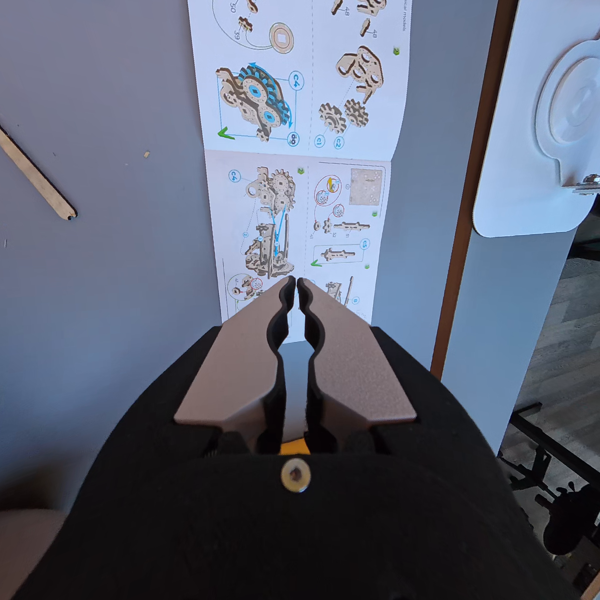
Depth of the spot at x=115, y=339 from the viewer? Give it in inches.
Approximately 7.5 inches.
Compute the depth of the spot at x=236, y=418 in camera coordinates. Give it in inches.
Roughly 2.5 inches.
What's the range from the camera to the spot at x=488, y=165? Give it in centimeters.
Somewhere near 22.6 centimeters.
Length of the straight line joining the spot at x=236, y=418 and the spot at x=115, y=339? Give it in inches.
About 6.9 inches, straight-line.
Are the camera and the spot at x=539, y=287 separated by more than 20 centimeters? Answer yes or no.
yes
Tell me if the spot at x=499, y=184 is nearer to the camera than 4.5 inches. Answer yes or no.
no
